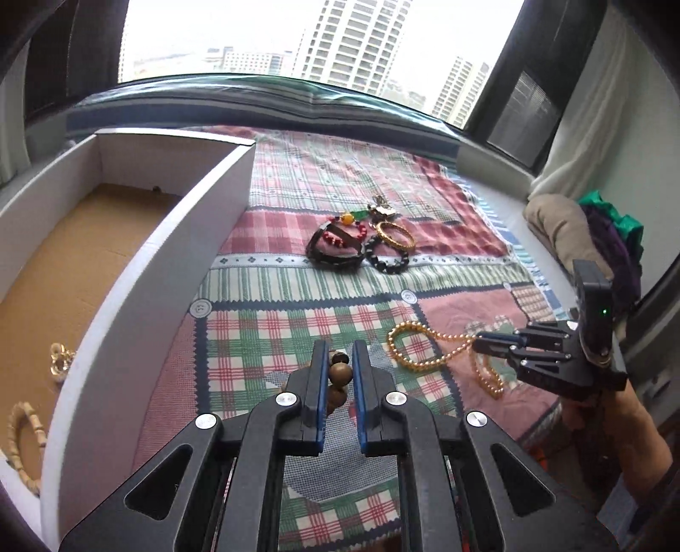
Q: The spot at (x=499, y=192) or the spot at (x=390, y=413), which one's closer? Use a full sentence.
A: In the depth comparison of the spot at (x=390, y=413) and the spot at (x=499, y=192), the closer one is the spot at (x=390, y=413).
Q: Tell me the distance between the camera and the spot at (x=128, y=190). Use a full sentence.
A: From the lens, the spot at (x=128, y=190) is about 12.1 inches away.
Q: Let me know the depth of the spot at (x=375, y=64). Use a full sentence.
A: The camera is separated from the spot at (x=375, y=64) by 24.1 inches.
